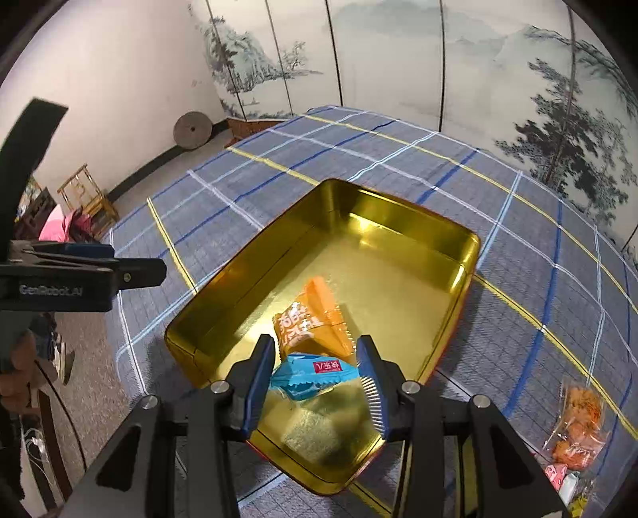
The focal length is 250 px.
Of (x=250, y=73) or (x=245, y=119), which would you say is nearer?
(x=250, y=73)

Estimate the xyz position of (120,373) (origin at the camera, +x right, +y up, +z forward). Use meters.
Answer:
(-0.223, -0.113, 0.198)

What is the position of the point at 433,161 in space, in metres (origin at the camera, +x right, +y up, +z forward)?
(0.207, 0.198, 0.354)

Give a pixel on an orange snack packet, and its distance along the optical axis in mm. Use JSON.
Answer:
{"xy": [315, 319], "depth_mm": 163}

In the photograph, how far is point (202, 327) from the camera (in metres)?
0.21

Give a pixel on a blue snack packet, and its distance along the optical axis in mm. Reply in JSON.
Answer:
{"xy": [310, 374], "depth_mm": 115}

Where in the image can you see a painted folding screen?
[398,59]

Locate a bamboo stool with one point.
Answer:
[88, 195]

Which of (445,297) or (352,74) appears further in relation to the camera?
(352,74)

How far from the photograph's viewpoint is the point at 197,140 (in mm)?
2362

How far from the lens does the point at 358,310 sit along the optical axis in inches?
8.50

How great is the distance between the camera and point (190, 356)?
0.648 ft

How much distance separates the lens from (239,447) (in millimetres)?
154

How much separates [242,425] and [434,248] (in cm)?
23.7

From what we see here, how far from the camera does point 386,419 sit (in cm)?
6.7

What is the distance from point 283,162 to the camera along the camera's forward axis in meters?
0.40

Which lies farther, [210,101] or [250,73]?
[210,101]

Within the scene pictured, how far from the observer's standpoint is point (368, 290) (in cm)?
22.6

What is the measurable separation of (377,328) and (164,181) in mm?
2634

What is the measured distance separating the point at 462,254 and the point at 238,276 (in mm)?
216

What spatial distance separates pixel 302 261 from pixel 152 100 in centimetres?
298.5
